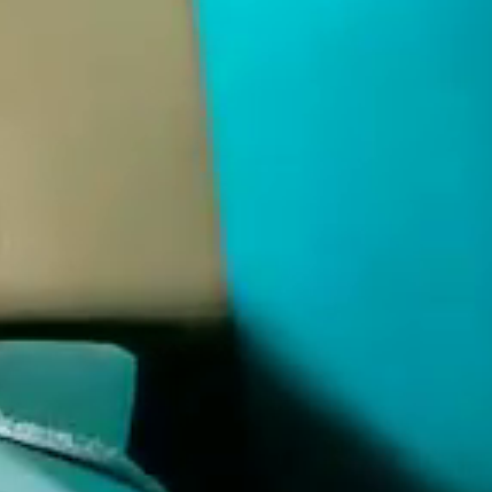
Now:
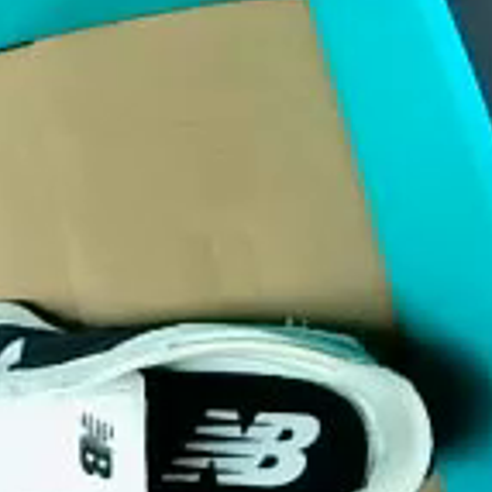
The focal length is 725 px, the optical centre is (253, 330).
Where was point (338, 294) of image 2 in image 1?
[130, 290]
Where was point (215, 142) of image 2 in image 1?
out of view
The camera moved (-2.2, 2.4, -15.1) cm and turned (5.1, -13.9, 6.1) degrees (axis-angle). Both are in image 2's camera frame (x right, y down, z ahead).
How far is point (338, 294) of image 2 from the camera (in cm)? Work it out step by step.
In image 1: (130, 290)
Lens distortion: small
Without the rotation = (130, 290) rotated by (-5.1, 13.9, -6.1) degrees = (307, 359)
Shift in y = 359 − 294 = 65 px
Pixels from centre = 359 − 330 = 29 px
Depth = (focal length × move down − pixels from centre × move ahead) ÷ shift = (725 × 2.4 − 29 × (-15.1)) ÷ 65 = (1740 − (-437.9)) ÷ 65 = 2177.9 ÷ 65 = 33.5 cm
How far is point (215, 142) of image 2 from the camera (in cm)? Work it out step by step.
In image 1: out of view, so can't triangulate
Estimated depth ≈ 34.1 cm
